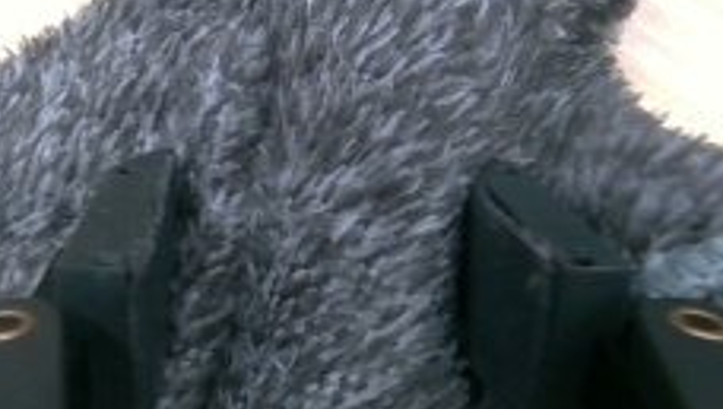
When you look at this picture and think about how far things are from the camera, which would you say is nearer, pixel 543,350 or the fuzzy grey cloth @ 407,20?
pixel 543,350

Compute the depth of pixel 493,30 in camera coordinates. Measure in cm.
10.3 cm

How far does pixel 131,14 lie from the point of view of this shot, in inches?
4.1 in

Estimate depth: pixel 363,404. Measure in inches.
3.5 in

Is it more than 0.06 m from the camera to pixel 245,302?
yep

